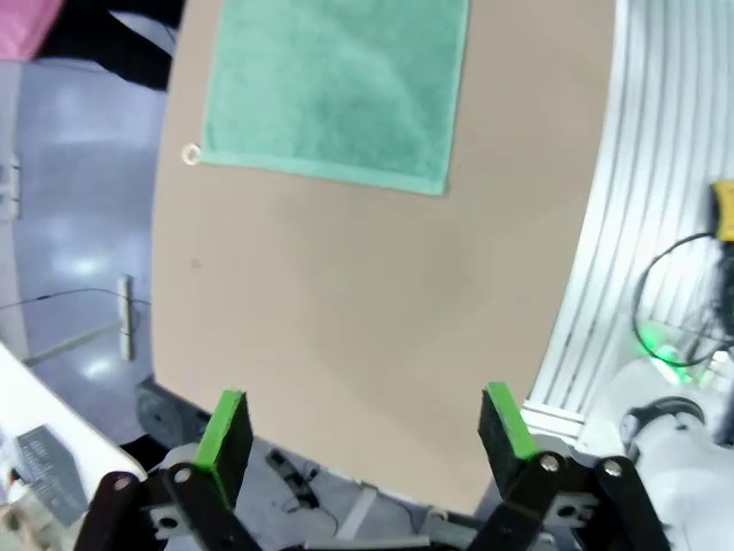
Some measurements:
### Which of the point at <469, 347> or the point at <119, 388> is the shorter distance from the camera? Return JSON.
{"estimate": "point at <469, 347>"}

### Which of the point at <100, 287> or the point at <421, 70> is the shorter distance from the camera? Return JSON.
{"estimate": "point at <421, 70>"}

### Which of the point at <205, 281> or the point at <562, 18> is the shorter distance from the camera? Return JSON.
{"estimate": "point at <562, 18>"}

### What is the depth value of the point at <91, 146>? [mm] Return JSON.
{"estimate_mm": 1846}

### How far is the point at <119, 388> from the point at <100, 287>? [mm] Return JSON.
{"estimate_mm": 646}

